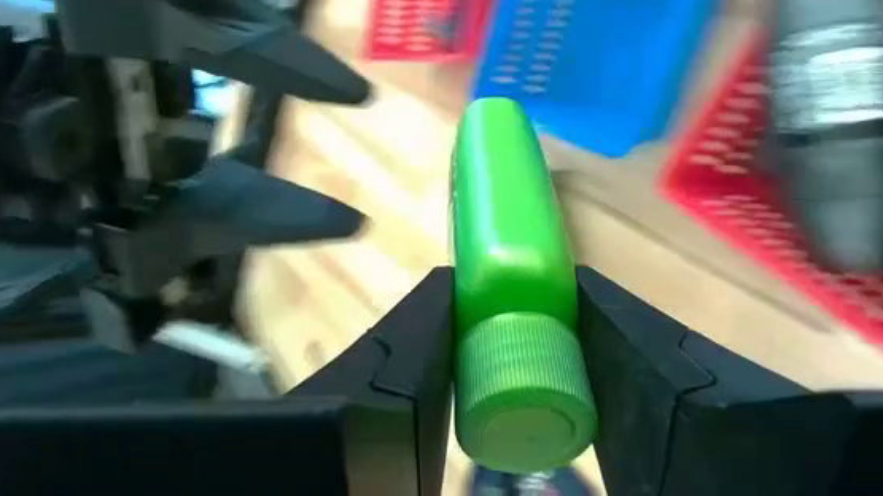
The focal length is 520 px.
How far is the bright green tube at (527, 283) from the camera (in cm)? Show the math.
Actual span: about 2.1 cm
Opposite edges: (454, 287), (575, 282)
Apparent span = sqrt((575 - 454)^2 + (287 - 282)^2) = 121 px
Distance = focal length * actual span / apparent span = 520 * 2.1 / 121 = 9.0 cm
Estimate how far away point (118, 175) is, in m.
0.183
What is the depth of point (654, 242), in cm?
28.3
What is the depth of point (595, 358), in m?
0.084
